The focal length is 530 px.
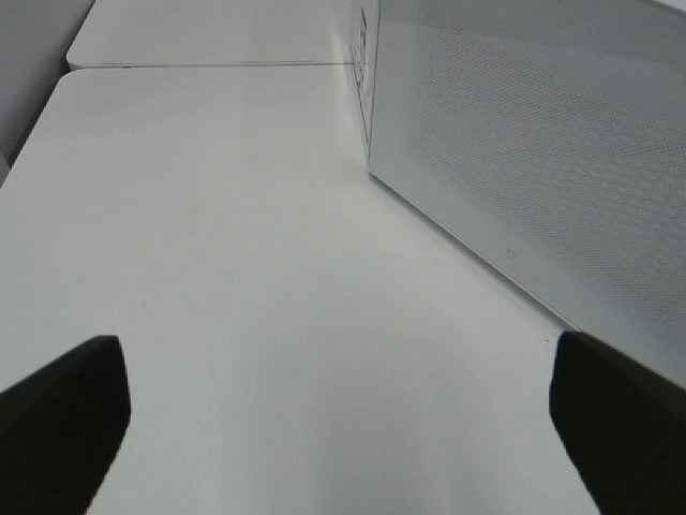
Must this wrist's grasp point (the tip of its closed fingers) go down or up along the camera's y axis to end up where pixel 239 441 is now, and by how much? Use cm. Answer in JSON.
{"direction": "down", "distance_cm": 10.6}

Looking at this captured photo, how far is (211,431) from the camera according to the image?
0.359 metres

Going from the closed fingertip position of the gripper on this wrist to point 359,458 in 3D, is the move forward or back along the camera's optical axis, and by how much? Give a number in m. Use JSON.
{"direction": "forward", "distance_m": 0.226}

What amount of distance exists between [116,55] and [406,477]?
0.642m

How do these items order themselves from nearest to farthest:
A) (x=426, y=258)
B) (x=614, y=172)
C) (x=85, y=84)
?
(x=614, y=172) < (x=426, y=258) < (x=85, y=84)

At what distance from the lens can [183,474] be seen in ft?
1.116

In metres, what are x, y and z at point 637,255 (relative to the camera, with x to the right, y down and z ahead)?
(0.187, 0.014, 0.336)

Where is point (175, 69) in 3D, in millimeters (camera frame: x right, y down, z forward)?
(-214, -213, 689)

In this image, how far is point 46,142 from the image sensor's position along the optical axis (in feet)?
1.917

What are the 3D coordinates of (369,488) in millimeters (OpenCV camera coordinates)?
(18, 159, 334)

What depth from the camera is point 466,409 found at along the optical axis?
0.372m

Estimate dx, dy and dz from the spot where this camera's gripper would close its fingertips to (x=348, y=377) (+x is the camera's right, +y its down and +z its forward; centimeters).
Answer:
(0.6, 7.3, 26.7)

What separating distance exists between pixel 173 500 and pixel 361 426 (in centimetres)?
12.6

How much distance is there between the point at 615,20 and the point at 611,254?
147 millimetres

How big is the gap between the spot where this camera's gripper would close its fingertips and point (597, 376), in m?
0.053

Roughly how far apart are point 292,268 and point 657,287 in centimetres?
27.1

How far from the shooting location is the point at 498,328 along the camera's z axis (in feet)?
1.370

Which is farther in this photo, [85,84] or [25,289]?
[85,84]

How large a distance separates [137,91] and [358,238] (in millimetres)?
361

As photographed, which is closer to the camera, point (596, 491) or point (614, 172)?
point (596, 491)

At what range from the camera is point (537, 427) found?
363 mm

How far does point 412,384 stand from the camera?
15.10 inches

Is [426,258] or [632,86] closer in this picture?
[632,86]

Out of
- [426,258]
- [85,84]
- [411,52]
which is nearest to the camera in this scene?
[411,52]

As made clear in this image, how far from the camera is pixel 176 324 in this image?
1.378 feet

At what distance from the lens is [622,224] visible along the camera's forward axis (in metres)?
0.335

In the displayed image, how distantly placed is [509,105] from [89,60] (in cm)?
57.9
